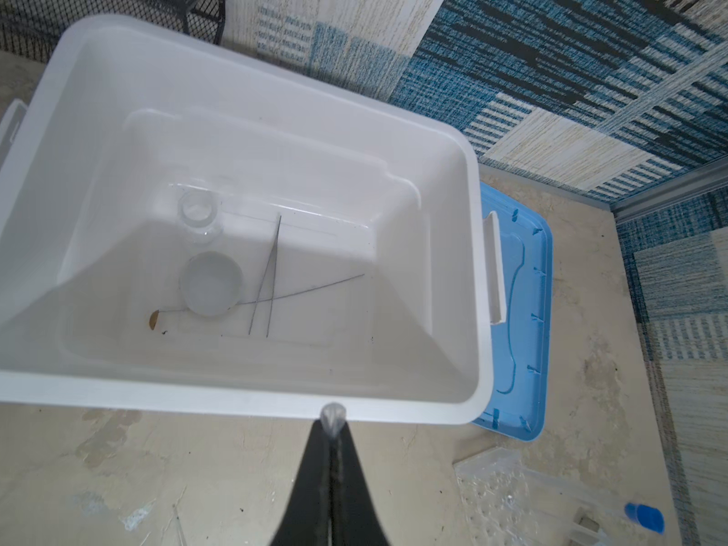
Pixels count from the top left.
Question: What is the depth value of the long spoon at pixel (305, 290)? Answer in cm. Roughly is fine. Digits only.
Answer: 37

Question: Quick one: depth of the blue lid at pixel (523, 308)? Answer in cm. Roughly is fine. Digits only.
Answer: 50

Question: Need the closer of the white bin at pixel (196, 394) and the blue-capped tube at pixel (644, 517) to the camera.
Answer: white bin

Question: how far away is the surface at (76, 140) from the camera in this shot
Answer in cm. Roughly is fine. Digits only.
Answer: 19

